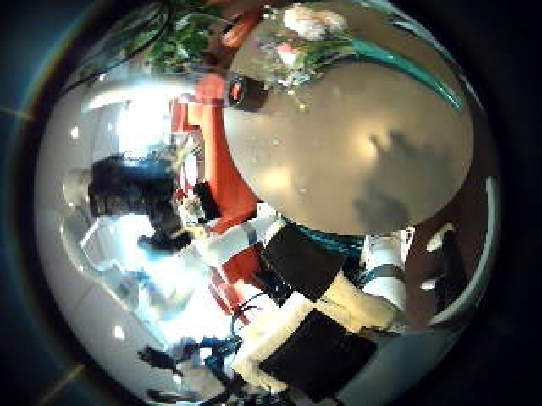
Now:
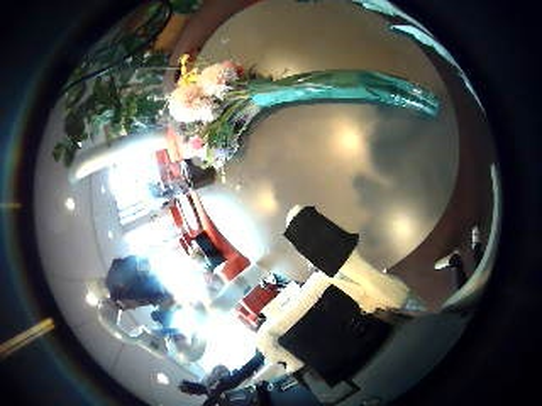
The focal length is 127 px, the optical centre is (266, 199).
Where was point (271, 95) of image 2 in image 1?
[369, 48]
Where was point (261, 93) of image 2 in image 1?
[363, 43]
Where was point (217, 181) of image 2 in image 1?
[263, 109]
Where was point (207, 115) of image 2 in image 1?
[312, 34]
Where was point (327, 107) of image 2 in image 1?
[400, 76]
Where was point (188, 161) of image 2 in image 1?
[245, 76]
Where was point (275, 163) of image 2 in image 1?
[350, 95]
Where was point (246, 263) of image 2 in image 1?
hidden
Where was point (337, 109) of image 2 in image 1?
[406, 80]
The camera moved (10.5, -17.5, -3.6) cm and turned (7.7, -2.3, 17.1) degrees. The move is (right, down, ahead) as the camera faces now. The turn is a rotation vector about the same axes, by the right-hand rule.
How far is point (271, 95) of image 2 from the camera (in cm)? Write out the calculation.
In image 1: (369, 48)
Lens distortion: too large to triangulate
Depth ≈ 15.6 cm
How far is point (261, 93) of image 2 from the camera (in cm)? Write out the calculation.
In image 1: (363, 43)
Lens distortion: too large to triangulate
Depth ≈ 15.8 cm
